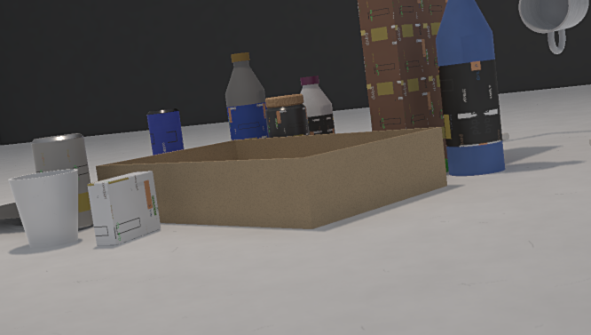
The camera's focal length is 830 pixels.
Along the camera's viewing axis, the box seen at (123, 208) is 933 mm out.
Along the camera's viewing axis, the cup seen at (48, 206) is 951 mm out.
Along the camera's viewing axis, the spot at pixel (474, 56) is 1100 mm out.
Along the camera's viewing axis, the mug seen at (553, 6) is 1369 mm out.
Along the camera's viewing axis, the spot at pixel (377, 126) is 1188 mm out.
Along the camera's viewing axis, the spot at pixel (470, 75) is 1102 mm out.
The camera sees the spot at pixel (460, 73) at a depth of 1105 mm.
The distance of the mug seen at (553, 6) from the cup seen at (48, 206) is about 873 mm.
